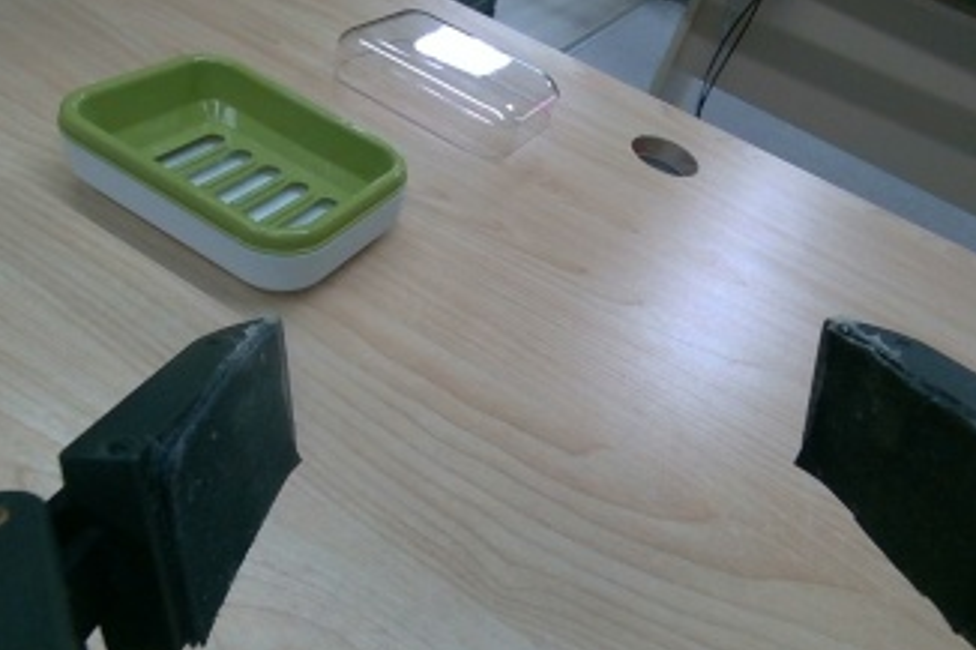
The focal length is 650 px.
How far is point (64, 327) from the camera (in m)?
0.234
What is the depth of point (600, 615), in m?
0.213
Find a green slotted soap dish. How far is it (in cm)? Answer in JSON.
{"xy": [270, 187], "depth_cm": 30.3}
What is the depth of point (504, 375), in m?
0.273
